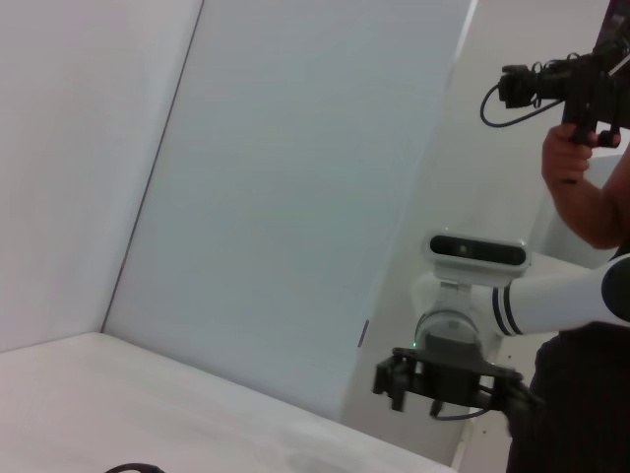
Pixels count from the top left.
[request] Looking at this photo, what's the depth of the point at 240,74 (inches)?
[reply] 36.9
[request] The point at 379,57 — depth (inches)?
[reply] 35.7
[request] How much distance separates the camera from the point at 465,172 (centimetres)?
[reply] 201.3
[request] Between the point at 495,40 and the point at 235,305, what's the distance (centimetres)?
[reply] 149.9
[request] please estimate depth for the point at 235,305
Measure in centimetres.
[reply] 93.4
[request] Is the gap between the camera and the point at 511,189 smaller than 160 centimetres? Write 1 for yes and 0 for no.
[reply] 0
